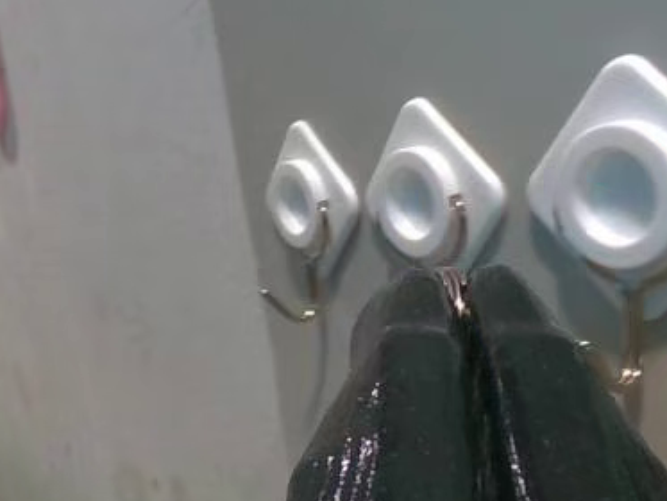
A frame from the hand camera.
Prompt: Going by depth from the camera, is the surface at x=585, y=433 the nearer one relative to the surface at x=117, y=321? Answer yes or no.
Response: yes

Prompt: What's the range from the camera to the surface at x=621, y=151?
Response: about 13.2 cm

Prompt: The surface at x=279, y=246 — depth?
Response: about 25.9 cm

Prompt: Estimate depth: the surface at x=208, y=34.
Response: about 27.9 cm

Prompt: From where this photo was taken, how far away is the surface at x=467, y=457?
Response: about 6.4 cm

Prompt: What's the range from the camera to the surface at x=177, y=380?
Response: about 38.5 cm

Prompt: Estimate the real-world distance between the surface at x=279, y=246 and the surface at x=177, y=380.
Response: about 15.7 cm

